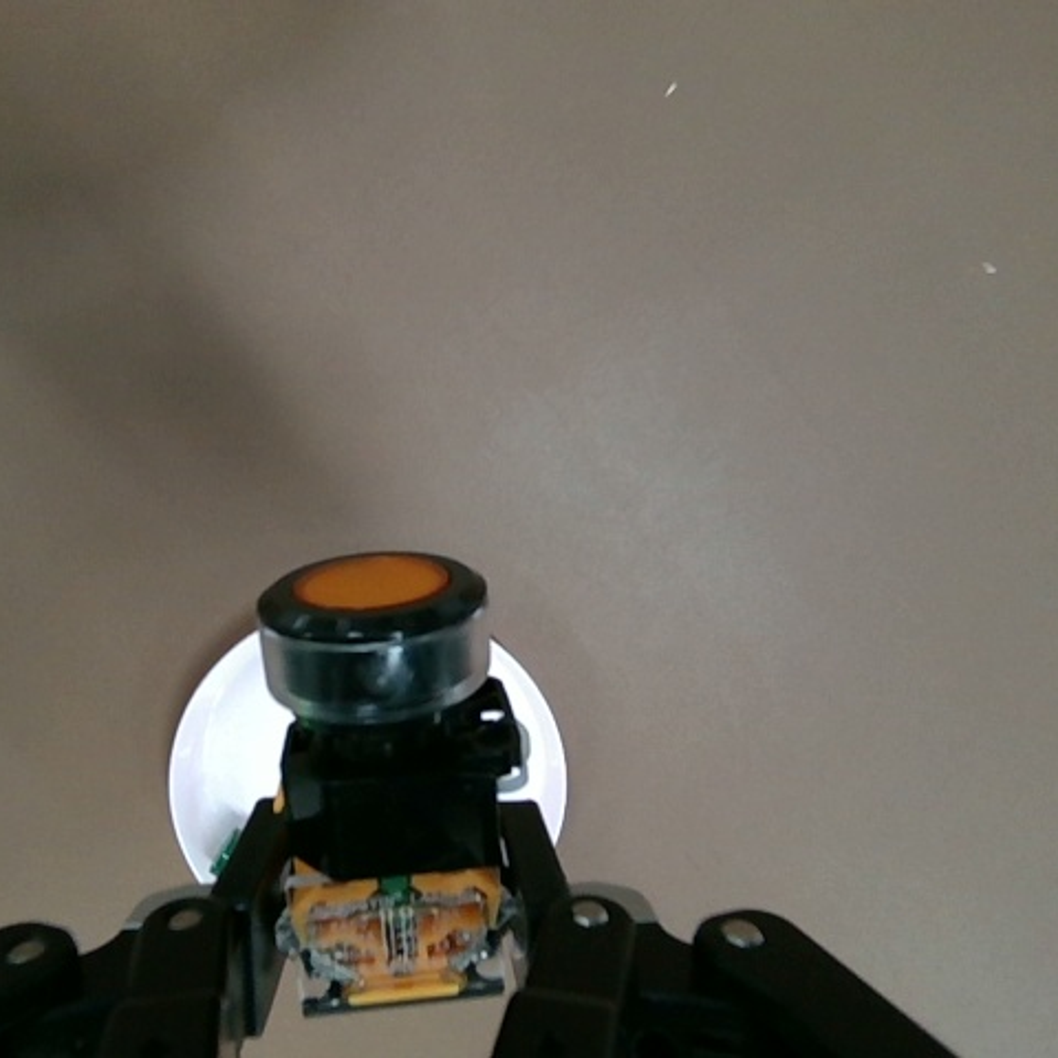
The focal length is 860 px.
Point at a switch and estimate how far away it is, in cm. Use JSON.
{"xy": [371, 627], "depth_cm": 12.3}
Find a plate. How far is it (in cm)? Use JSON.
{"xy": [208, 761], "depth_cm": 40.1}
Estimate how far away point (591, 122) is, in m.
0.367
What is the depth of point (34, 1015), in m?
0.102
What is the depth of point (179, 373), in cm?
37.6
